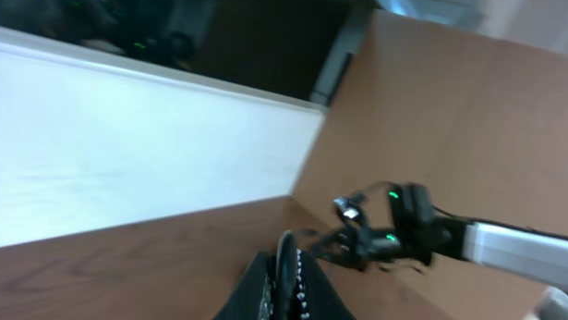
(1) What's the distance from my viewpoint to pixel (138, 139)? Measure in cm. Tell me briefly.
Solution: Looking through the camera, pixel (138, 139) is about 64.8 centimeters away.
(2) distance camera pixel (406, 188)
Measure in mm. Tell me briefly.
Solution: Seen from the camera, pixel (406, 188) lies at a depth of 523 millimeters.
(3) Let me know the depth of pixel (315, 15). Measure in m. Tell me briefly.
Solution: The depth of pixel (315, 15) is 1.035 meters.
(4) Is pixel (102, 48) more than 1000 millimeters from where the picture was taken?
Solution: no
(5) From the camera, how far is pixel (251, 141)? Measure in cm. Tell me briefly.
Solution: The distance from the camera to pixel (251, 141) is 92.9 centimeters.
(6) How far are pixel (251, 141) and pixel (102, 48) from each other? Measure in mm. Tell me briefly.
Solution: Going straight from pixel (251, 141) to pixel (102, 48) covers 451 millimeters.
